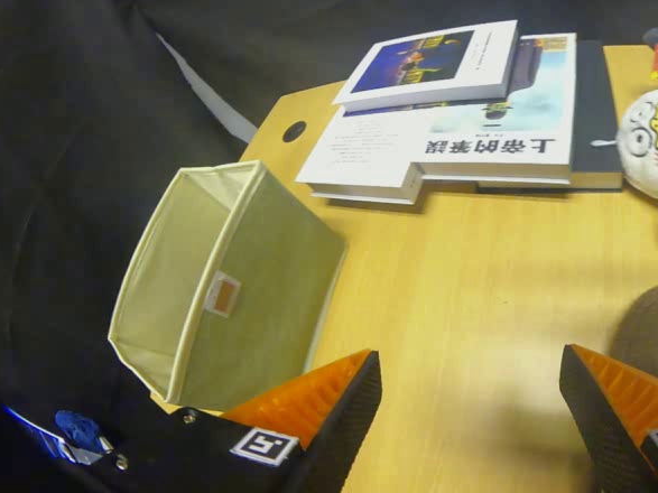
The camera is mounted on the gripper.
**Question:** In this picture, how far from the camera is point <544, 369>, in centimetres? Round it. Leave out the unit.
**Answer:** 25

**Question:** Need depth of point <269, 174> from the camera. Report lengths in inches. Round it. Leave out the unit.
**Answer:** 14

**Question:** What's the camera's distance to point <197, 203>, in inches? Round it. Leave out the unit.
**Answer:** 19

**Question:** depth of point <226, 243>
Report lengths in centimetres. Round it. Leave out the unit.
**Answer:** 32

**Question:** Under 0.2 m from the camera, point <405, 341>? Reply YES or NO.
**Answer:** NO.

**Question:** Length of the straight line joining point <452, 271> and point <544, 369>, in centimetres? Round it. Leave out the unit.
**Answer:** 15

